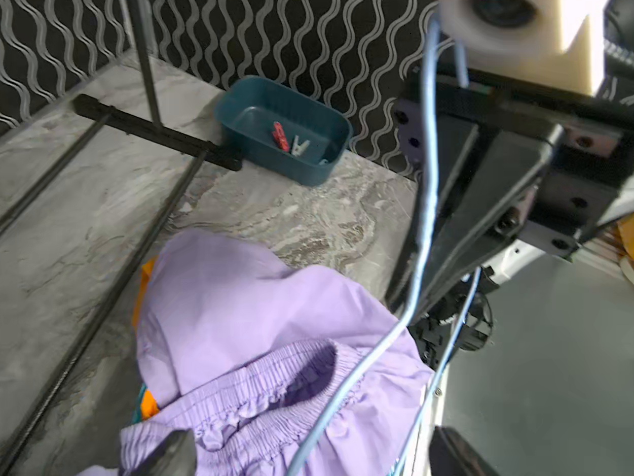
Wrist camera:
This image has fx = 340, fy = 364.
1. I need the length of the dark teal bin. In millimeters, please.
249 mm
2. From where this photo was taken, how far away is the dark teal bin? In millimeters, please.
710 mm
